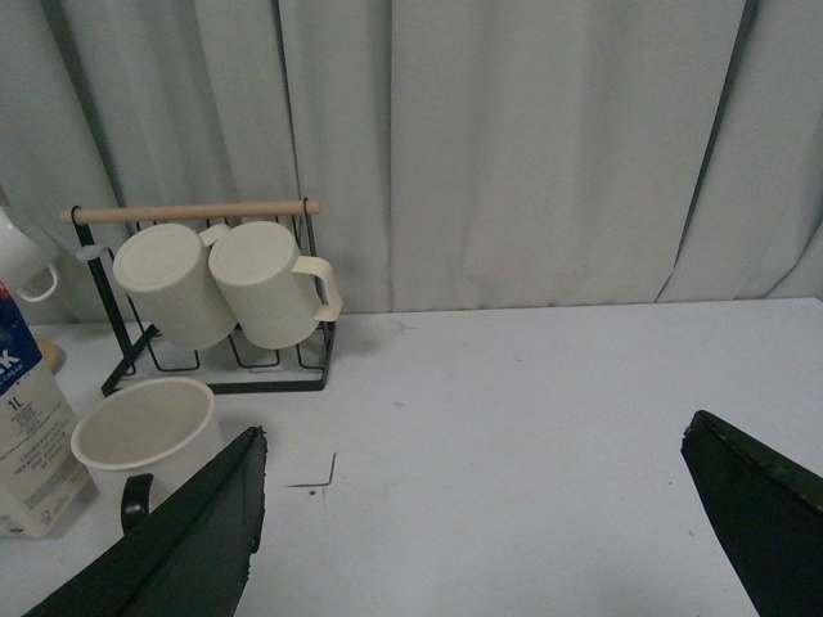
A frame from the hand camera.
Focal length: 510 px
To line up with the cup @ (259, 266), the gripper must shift left.
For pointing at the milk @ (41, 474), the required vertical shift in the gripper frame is down.
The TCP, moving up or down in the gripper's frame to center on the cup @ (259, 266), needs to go 10.8 centimetres down.
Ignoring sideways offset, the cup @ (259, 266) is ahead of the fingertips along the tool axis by 31.0 centimetres.
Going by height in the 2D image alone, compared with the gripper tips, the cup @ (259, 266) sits higher.
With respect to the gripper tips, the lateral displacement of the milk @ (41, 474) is 27.2 centimetres to the left.
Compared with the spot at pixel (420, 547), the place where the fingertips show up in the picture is higher.
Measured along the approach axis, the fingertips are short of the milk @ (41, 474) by 17.8 centimetres.
